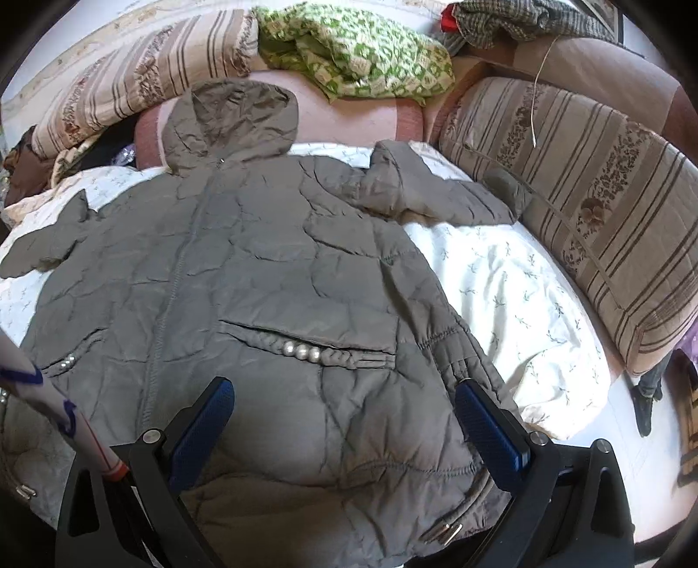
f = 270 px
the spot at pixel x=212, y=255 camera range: 10 inches.
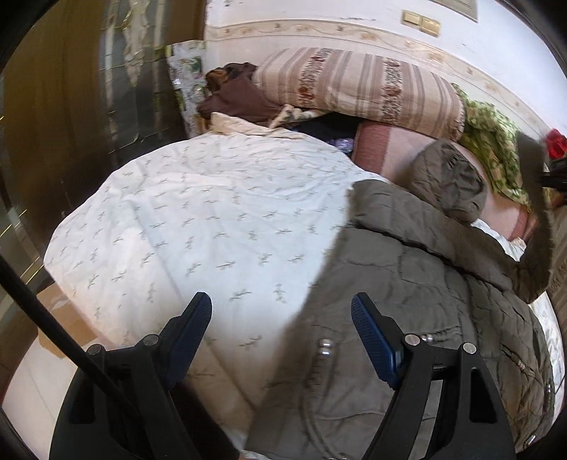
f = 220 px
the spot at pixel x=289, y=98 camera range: 26 inches.
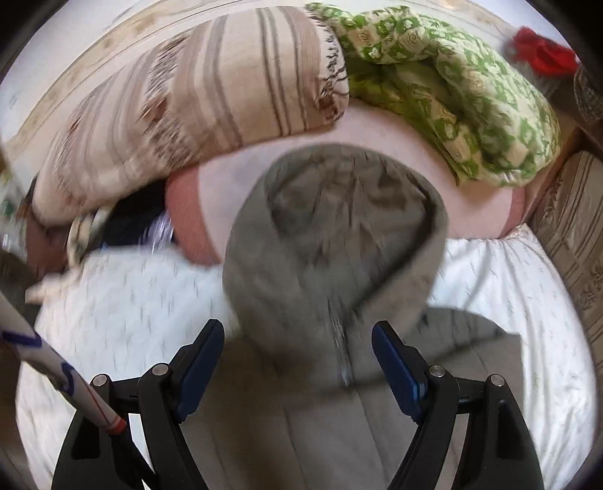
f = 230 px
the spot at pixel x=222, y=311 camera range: 13 inches.
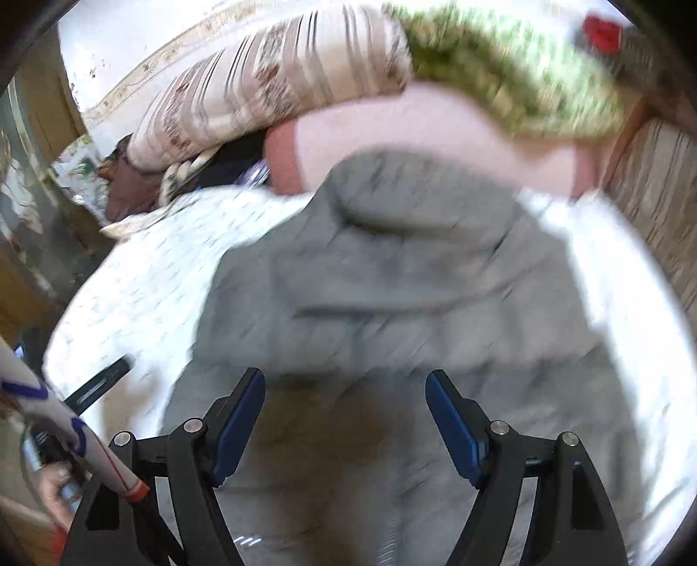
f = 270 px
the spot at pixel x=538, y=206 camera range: 15 inches.
